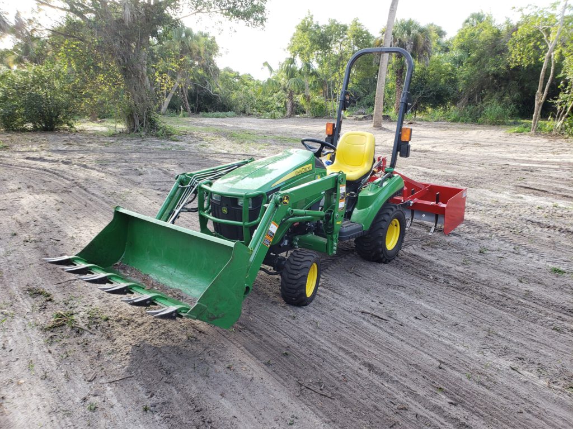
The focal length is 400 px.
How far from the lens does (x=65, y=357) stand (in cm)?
288

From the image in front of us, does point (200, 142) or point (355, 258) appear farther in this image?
point (200, 142)

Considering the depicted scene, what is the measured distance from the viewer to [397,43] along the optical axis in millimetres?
23844

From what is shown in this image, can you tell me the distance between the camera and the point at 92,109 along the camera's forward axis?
14328 mm

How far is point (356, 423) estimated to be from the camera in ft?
8.05

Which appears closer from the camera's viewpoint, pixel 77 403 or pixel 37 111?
pixel 77 403

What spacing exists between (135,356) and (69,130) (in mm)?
14535

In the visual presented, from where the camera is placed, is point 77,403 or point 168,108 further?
point 168,108

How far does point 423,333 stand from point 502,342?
641 mm

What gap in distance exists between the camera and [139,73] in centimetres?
1355

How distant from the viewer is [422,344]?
327cm

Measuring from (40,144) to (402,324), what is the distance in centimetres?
1215

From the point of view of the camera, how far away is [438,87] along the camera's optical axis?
2734 cm

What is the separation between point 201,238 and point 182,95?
105ft

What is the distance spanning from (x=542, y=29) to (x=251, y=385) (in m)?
18.2

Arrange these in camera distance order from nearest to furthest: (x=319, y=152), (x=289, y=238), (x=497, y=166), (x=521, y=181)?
1. (x=289, y=238)
2. (x=319, y=152)
3. (x=521, y=181)
4. (x=497, y=166)

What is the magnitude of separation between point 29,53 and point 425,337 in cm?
1725

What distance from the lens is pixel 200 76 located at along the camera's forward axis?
33406 mm

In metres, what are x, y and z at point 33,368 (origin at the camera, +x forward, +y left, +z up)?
(2.76, 1.75, -1.06)

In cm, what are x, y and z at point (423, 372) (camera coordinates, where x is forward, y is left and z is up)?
(293, -101, -116)

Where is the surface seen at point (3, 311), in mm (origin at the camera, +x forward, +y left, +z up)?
(3400, 2413, -827)

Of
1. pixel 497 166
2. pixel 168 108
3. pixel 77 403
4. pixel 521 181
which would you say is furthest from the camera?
pixel 168 108

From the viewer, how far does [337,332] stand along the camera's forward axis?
338 cm
